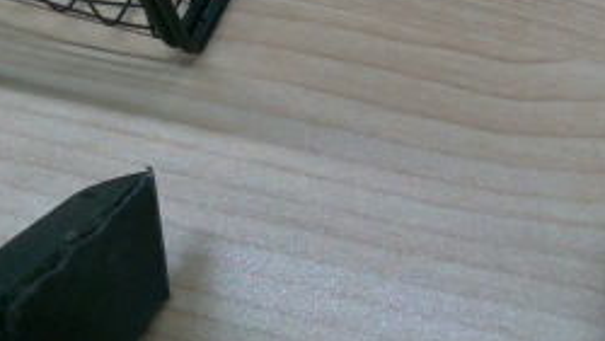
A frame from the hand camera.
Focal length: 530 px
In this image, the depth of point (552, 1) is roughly 119 mm.
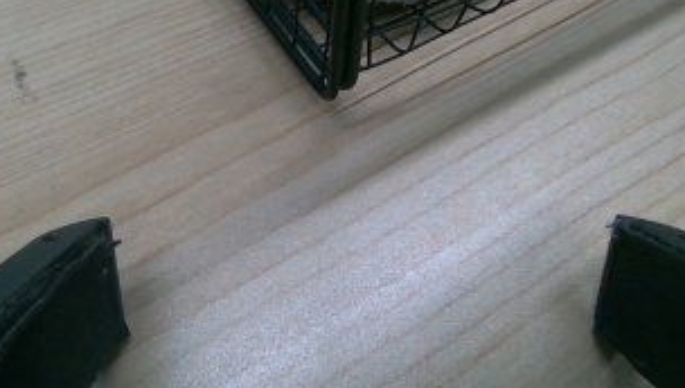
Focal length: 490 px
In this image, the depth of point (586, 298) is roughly 102 mm.
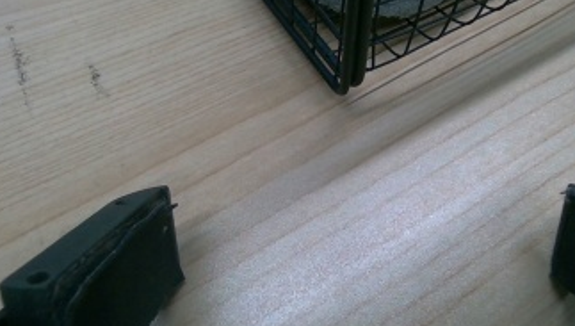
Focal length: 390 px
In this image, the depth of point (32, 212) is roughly 109 mm.
